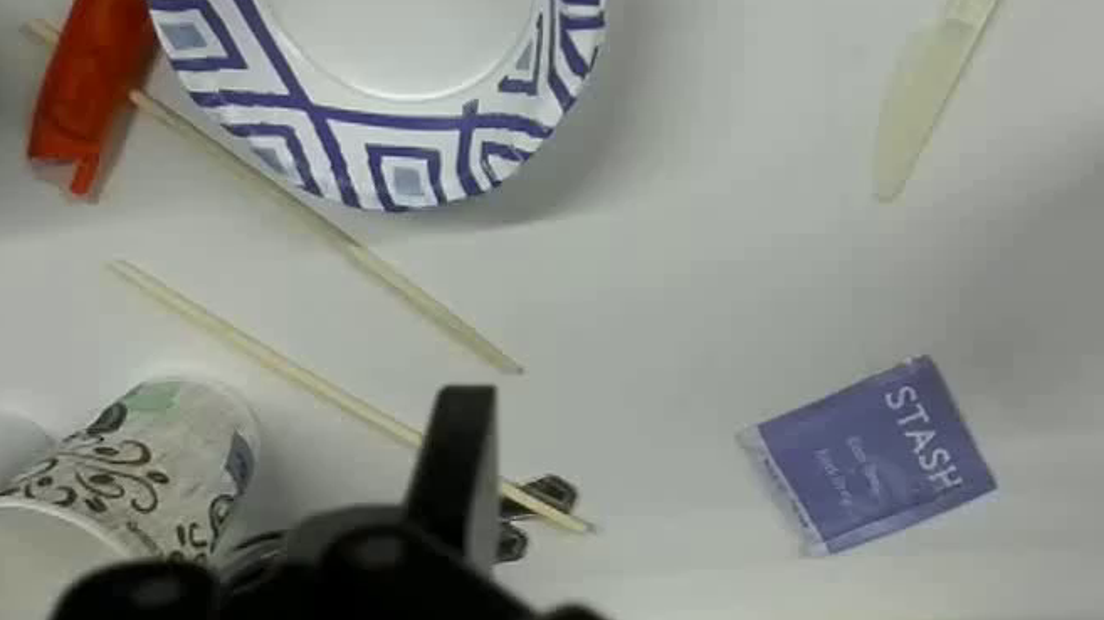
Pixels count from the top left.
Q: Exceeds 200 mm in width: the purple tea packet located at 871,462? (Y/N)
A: N
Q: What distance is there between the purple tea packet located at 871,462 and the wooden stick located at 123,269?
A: The purple tea packet located at 871,462 and the wooden stick located at 123,269 sit about 0.304 m from each other.
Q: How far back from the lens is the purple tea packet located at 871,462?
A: The purple tea packet located at 871,462 appears at a camera distance of 0.472 m.
